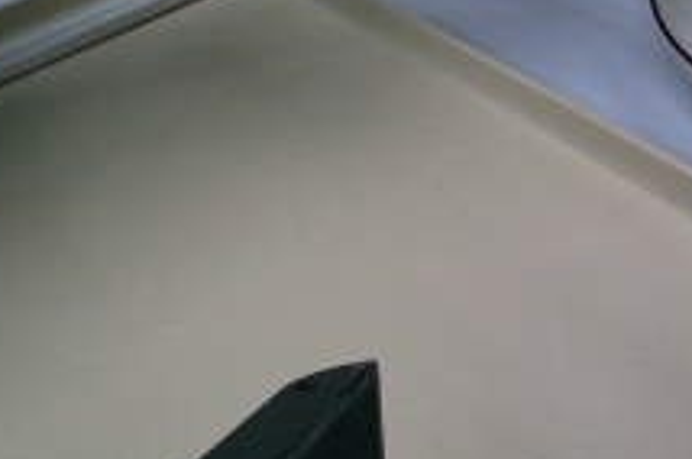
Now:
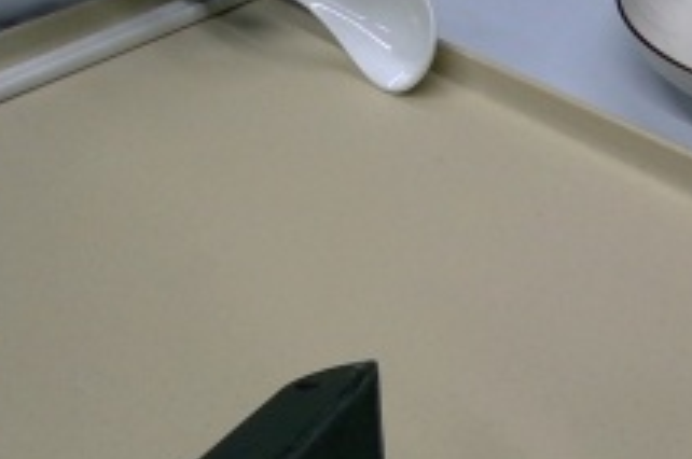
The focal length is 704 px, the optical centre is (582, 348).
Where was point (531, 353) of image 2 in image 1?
[526, 436]
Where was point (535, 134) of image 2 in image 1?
[547, 148]
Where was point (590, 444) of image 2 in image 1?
out of view
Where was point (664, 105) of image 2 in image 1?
out of view
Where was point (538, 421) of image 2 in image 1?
out of view
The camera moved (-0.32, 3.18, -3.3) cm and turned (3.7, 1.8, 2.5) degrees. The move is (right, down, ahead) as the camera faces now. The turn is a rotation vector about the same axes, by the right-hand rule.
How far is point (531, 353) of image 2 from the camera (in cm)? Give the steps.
Same point in image 1: (526, 436)
Lens distortion: small
Corrected for the turn = (526, 436) rotated by (-3.7, -1.8, -2.5) degrees = (508, 486)
Disparity in y = 486 - 353 = 133 px
Pixels from centre = 486 - 348 = 138 px
Depth = (focal length · move down - pixels from centre · move ahead) / disparity = (704 · 3.18 - 138 · (-3.3)) / 133 = (2238.72 - (-455.4)) / 133 = 2694.12 / 133 = 20.3 cm
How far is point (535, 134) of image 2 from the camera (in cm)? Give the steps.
Same point in image 1: (547, 148)
Lens distortion: small
Corrected for the turn = (547, 148) rotated by (-3.7, -1.8, -2.5) degrees = (518, 198)
Disparity in y = 198 - 134 = 64 px
Pixels from centre = 198 - 348 = -150 px
Depth = (focal length · move down - pixels from centre · move ahead) / disparity = (704 · 3.18 - (-150) · (-3.3)) / 64 = (2238.72 - 495) / 64 = 1743.72 / 64 = 27.2 cm
